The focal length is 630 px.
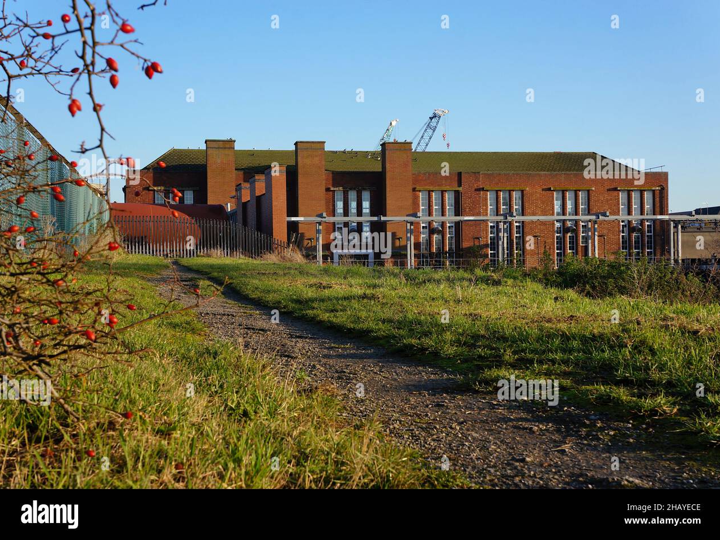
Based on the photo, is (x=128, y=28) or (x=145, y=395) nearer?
(x=128, y=28)

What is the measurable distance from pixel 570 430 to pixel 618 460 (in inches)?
24.1

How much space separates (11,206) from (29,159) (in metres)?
2.01

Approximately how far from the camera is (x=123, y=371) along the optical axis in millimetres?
4361

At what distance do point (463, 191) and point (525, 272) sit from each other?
33.6m

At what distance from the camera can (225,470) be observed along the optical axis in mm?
3102

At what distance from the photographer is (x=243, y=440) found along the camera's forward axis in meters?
3.35

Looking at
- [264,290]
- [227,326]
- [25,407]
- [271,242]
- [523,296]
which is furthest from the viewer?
[271,242]

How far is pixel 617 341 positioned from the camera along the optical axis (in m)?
6.30

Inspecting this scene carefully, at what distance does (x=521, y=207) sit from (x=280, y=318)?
139ft

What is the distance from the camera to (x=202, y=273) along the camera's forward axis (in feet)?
58.7

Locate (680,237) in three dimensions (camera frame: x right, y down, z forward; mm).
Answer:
(17177, -1734, 34040)

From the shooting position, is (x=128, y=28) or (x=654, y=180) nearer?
(x=128, y=28)

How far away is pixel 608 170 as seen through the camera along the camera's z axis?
51099 mm

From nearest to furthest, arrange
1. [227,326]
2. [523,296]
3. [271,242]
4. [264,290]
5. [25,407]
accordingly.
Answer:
[25,407], [227,326], [523,296], [264,290], [271,242]

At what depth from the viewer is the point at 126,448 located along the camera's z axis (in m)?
3.09

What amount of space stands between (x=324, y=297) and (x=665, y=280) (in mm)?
6722

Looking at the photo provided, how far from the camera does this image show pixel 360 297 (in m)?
10.8

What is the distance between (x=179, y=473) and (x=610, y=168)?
54.0 m

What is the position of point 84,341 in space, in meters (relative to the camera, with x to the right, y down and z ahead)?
(-1.88, 0.49, 4.32)

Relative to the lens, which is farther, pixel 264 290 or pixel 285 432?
pixel 264 290

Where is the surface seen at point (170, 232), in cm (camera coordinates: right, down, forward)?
(-917, -184, 3078)

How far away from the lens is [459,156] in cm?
5496
